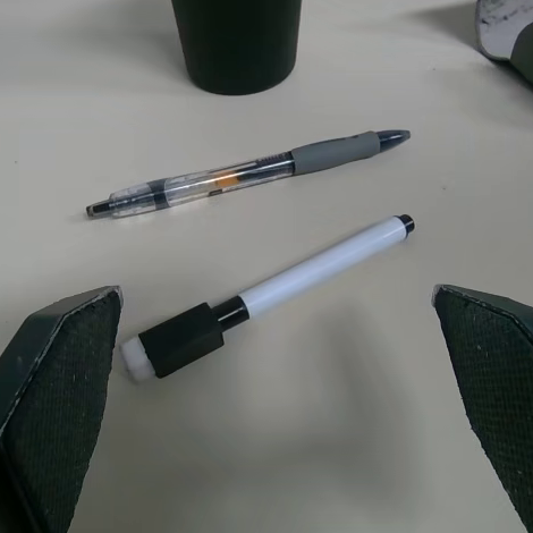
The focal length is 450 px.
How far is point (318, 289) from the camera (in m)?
0.15
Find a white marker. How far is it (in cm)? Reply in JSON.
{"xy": [172, 345], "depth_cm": 13.6}
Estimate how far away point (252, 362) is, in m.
0.14
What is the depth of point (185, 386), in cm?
13.4
